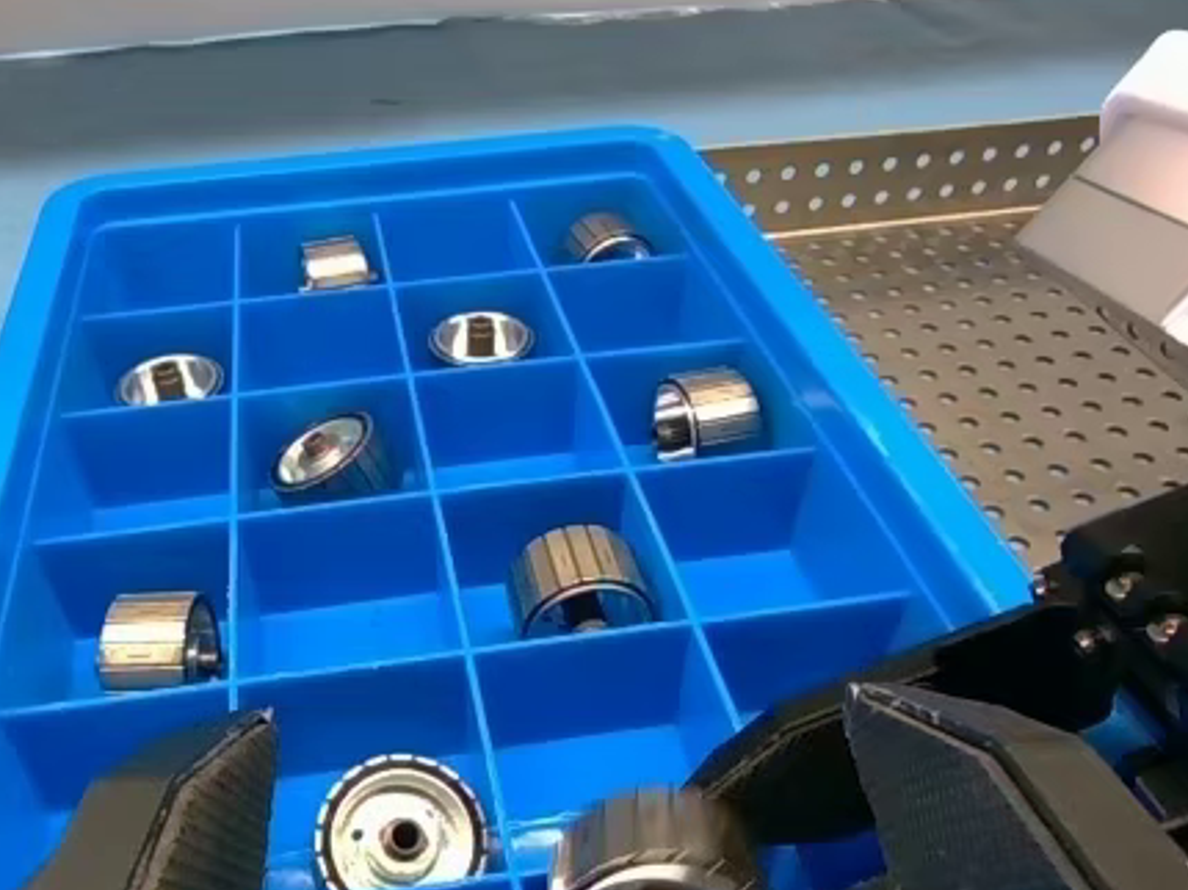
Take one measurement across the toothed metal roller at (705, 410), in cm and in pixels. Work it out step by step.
Physical size ≈ 3.0 cm
Opposite edges: (652, 424), (756, 398)
Size in pixels = √((756 − 652)² + (424 − 398)²) = 107 px
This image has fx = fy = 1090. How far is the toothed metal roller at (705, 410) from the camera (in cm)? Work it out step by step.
Distance from the camera = focal length × physical size / size in pixels = 1090 × 3.0 / 107 = 30.6 cm
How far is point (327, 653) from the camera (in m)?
0.284
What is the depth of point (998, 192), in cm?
46.7
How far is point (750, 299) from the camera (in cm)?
31.6
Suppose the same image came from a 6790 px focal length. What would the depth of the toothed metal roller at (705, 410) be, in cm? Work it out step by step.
Distance from the camera = focal length × physical size / size in pixels = 6790 × 3.0 / 107 = 190.4 cm
